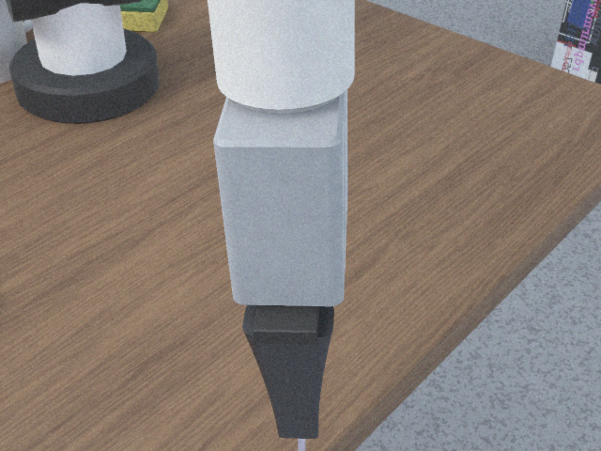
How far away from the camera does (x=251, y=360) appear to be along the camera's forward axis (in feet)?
1.600

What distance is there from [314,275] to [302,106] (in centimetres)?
5.2

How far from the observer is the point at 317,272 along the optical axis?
0.239m

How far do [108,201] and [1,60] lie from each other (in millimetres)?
229

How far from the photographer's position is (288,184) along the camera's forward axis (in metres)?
0.220

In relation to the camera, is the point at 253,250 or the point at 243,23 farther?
the point at 253,250

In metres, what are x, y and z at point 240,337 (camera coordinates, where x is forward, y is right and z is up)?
(0.502, -0.038, -0.071)

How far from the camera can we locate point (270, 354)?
0.256 meters

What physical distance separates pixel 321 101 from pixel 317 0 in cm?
2.9

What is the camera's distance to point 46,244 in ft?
1.869

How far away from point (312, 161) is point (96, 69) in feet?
1.725

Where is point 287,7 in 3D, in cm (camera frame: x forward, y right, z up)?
(20.3, -0.3, 5.6)

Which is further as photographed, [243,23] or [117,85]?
[117,85]

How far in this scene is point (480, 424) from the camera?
157.9 cm

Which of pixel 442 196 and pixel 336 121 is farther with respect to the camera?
pixel 442 196

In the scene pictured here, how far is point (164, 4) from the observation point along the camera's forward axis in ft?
2.831

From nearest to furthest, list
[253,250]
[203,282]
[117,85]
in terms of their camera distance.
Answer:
[253,250] → [203,282] → [117,85]

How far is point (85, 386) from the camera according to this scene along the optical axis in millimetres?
470

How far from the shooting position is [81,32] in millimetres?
668

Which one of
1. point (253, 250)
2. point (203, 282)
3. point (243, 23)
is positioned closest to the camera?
point (243, 23)

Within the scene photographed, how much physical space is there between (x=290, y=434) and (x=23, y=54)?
1.798 feet

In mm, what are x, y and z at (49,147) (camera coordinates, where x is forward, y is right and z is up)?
(666, -212, 65)
